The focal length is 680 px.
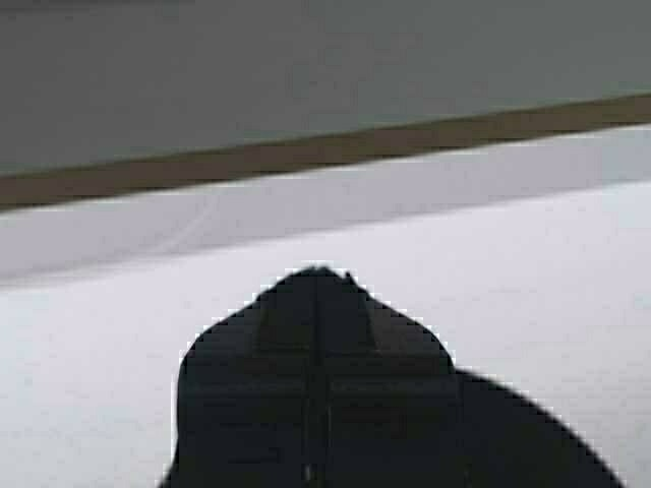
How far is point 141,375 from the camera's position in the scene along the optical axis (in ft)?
1.830

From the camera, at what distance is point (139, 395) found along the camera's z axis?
0.546 metres
